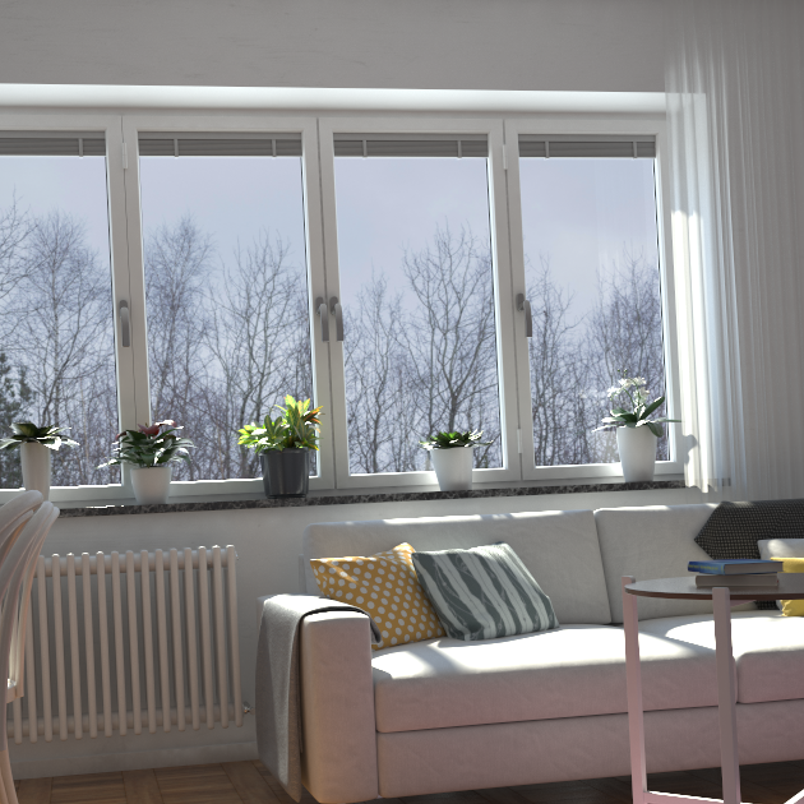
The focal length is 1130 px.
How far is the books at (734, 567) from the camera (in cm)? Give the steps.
Opposite edges: (687, 568), (782, 565)
True span ≈ 21.2 cm
Span in pixels = √((782 − 687)² + (568 − 565)²) = 95 px
Depth = focal length × true span / span in pixels = 1130 × 21.2 / 95 = 252.2 cm
